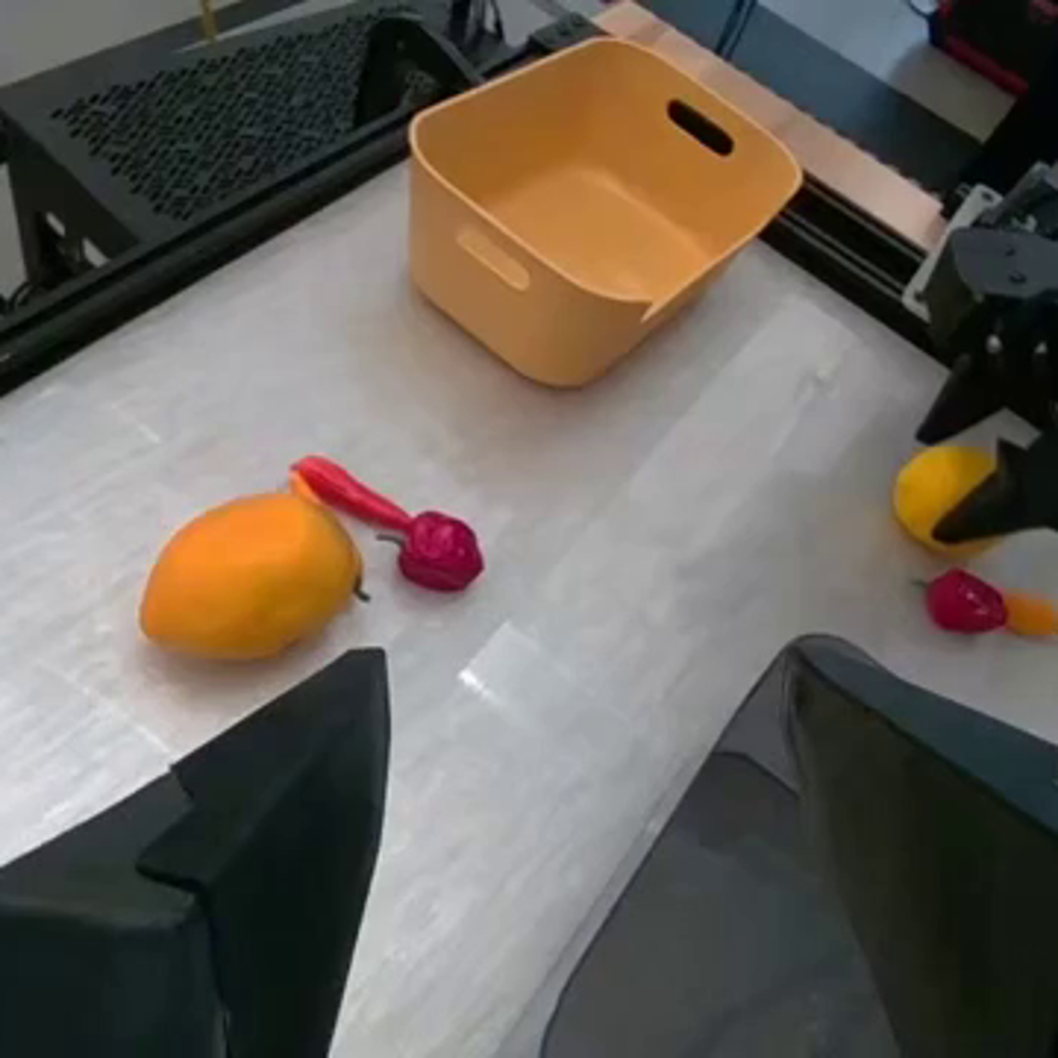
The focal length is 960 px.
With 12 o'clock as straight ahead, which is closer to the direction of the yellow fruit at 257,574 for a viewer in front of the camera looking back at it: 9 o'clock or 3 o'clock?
3 o'clock
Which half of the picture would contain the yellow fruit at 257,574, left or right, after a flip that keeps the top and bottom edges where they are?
right
